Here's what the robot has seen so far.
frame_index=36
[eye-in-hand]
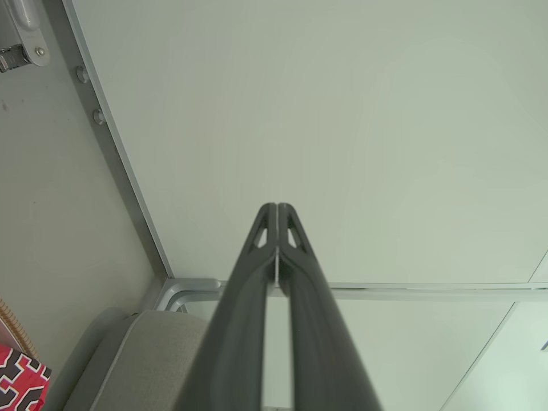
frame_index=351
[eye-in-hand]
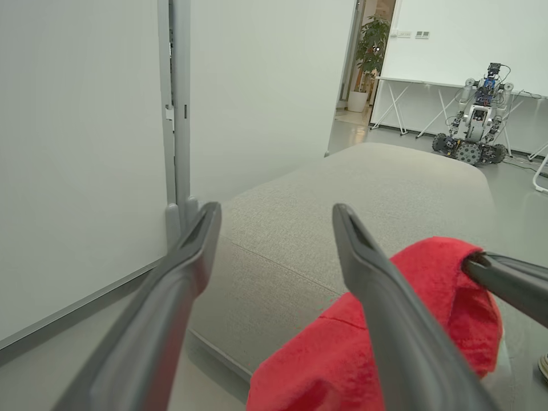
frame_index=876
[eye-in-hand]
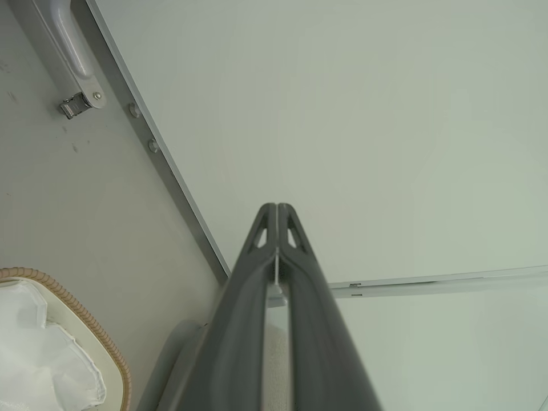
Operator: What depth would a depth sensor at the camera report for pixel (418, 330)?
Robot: about 37.9 inches
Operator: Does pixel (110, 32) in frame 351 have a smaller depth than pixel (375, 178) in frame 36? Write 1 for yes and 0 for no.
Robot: 1
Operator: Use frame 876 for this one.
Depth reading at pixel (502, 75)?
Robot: about 19.0 inches
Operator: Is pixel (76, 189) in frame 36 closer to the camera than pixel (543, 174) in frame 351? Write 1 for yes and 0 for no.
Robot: 1
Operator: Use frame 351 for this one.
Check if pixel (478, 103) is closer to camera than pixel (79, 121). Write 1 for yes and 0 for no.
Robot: 0
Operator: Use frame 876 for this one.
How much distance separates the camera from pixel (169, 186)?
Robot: about 32.3 inches
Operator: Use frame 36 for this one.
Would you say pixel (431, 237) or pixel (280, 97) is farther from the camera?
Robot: pixel (431, 237)
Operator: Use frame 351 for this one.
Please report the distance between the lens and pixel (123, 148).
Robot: about 23.7 inches
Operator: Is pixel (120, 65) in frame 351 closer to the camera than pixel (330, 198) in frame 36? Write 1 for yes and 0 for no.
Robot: 1
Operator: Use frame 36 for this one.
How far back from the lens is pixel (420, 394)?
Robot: about 46.8 inches
